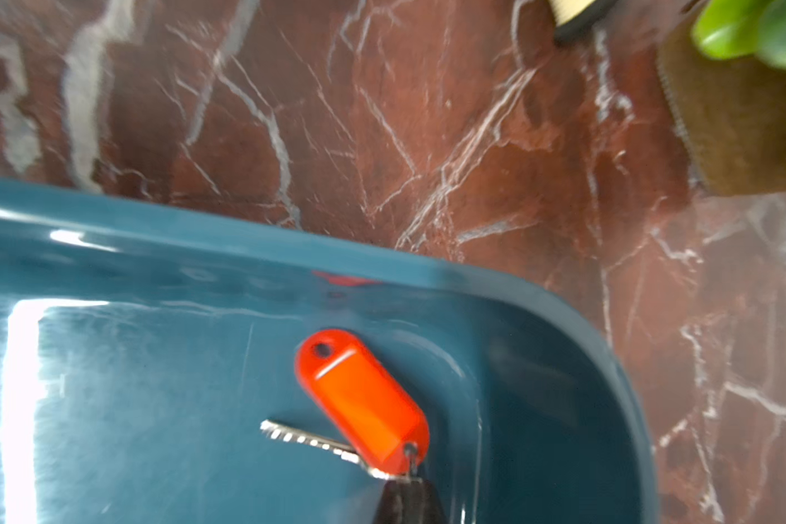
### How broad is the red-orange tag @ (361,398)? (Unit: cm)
2.2cm

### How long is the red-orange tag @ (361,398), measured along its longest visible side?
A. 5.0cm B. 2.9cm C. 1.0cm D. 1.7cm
A

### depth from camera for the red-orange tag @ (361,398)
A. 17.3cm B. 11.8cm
B

